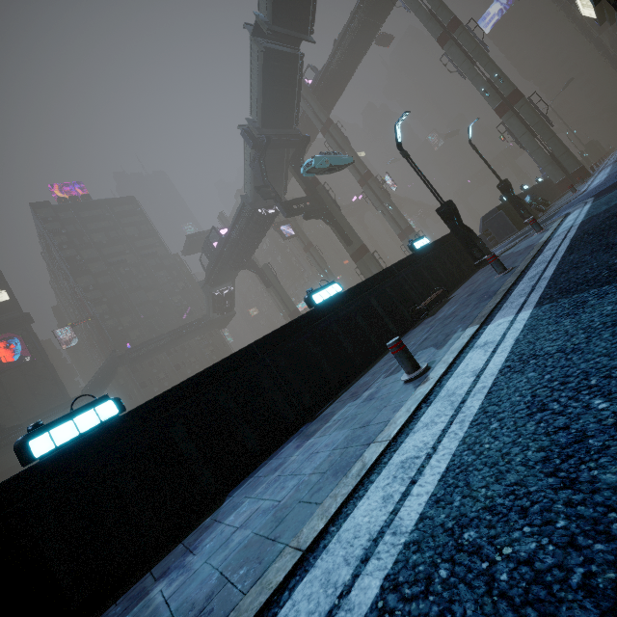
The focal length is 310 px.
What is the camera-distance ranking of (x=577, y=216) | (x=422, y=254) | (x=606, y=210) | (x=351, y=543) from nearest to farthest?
(x=351, y=543) → (x=606, y=210) → (x=577, y=216) → (x=422, y=254)

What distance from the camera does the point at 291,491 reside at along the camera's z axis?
3.46 m

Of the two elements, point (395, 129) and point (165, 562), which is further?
point (395, 129)

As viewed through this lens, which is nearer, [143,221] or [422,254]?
[422,254]

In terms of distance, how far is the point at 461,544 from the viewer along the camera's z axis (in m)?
1.51

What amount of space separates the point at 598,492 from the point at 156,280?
66313mm

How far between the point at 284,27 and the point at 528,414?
3233 cm

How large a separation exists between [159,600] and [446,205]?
13704 mm

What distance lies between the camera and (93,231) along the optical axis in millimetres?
59344

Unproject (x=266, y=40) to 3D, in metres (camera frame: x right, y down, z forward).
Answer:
(-3.43, -21.88, 25.23)

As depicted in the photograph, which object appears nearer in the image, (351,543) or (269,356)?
(351,543)

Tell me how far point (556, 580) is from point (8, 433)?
4913cm

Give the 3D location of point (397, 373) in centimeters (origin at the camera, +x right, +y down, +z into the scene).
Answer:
(154, 113, 534)

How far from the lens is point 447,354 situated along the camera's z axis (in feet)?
14.6

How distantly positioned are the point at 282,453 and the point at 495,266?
673 cm

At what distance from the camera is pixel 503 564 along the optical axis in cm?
129

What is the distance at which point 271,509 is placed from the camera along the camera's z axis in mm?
3344

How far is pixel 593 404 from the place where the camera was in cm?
181

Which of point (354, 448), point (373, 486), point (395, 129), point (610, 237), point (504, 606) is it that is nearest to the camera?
point (504, 606)

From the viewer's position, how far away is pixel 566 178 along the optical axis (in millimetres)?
27484

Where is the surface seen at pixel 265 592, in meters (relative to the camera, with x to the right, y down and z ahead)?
(-0.29, 1.90, 2.06)

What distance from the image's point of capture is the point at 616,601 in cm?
98

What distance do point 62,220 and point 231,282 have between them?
119ft
